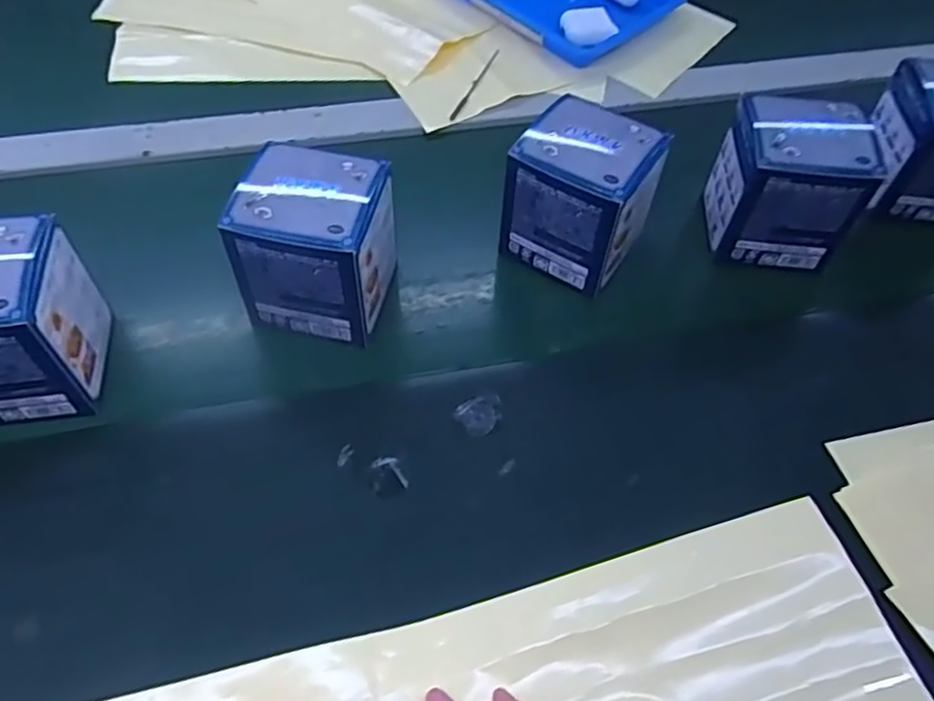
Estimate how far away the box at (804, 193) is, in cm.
48.0
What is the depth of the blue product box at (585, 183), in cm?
46.8
